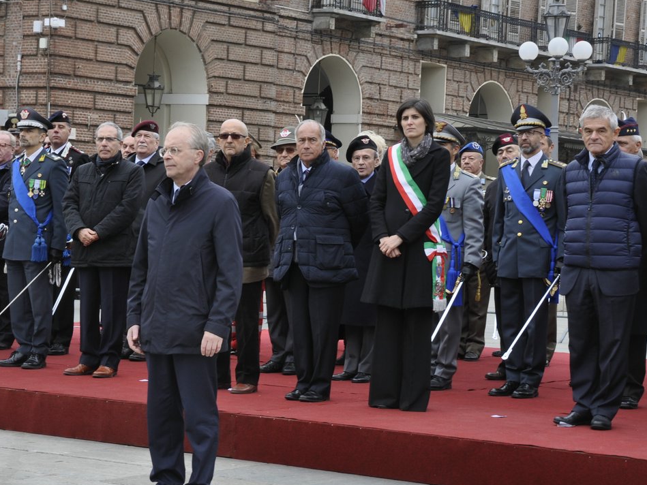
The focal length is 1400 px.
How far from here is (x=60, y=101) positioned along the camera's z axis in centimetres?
2531

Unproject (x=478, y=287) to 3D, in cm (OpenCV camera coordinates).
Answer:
(138, 40, 1254)

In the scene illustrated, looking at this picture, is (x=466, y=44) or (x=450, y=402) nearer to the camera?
(x=450, y=402)

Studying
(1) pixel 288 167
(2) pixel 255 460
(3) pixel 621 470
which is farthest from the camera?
(1) pixel 288 167

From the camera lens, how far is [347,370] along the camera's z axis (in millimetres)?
11163

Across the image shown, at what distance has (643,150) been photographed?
140ft

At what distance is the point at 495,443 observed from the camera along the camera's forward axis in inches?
306

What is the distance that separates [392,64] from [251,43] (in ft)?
18.6

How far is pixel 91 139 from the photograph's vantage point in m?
25.7

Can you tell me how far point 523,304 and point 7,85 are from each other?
17185 millimetres

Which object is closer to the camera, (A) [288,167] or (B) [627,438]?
(B) [627,438]

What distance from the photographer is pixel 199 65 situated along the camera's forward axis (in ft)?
93.7

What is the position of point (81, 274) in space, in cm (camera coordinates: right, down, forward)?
(-187, 25, 1081)

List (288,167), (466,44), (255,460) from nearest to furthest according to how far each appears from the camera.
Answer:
(255,460) → (288,167) → (466,44)

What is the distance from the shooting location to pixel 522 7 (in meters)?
38.6

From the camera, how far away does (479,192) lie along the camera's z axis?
1125 cm

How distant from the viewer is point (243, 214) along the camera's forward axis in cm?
998

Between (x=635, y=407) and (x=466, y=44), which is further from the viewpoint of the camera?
(x=466, y=44)

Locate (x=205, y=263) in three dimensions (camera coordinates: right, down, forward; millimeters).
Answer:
(-596, 105, 7079)

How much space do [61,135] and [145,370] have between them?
2.15 meters

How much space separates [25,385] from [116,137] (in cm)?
202

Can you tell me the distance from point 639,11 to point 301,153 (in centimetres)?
3536

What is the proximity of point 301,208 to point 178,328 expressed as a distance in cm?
297
